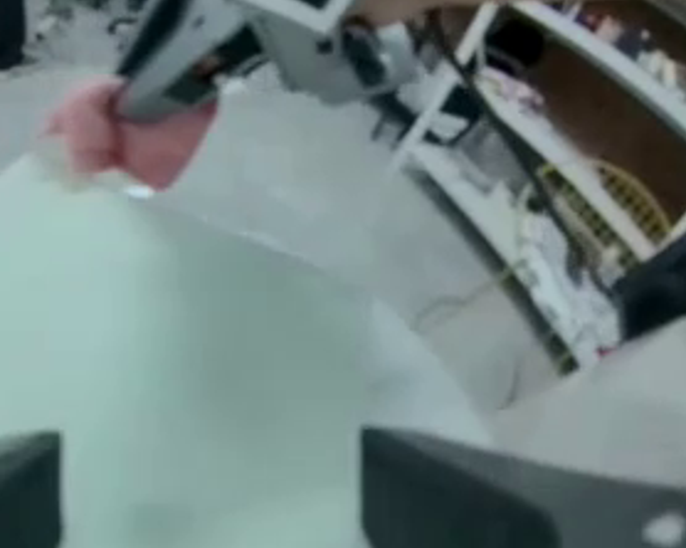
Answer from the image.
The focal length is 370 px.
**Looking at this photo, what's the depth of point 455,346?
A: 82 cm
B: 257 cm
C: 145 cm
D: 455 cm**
C

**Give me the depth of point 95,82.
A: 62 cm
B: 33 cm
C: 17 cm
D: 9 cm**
C

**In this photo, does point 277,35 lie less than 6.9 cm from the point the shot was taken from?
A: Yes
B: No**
B

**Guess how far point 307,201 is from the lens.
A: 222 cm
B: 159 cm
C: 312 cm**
B

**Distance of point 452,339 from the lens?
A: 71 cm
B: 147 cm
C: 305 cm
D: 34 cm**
B

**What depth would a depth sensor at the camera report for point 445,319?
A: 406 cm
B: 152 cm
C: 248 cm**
B

